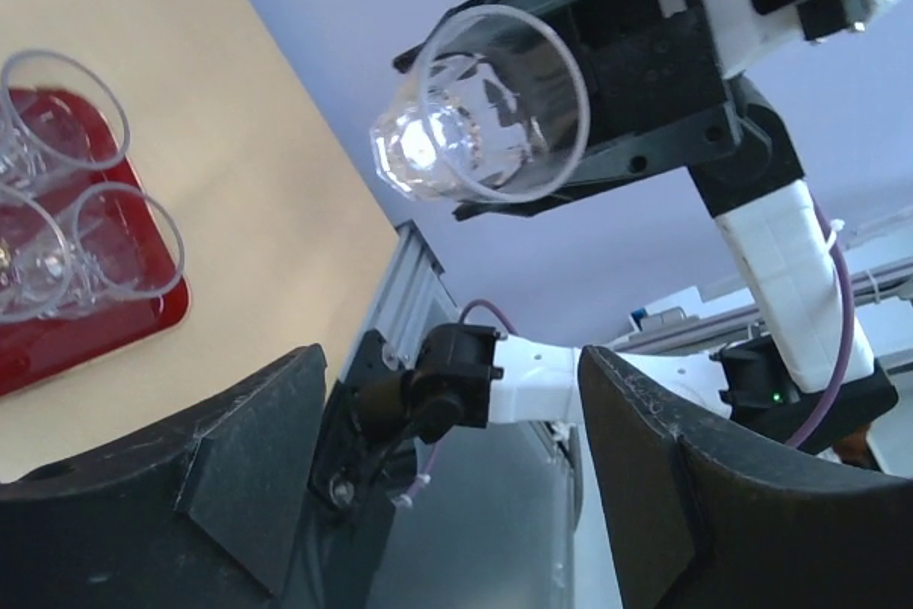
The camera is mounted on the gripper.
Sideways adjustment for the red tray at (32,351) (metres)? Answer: Probably 0.228 m left.
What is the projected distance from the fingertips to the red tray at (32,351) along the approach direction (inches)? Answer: Still 3.5 in.
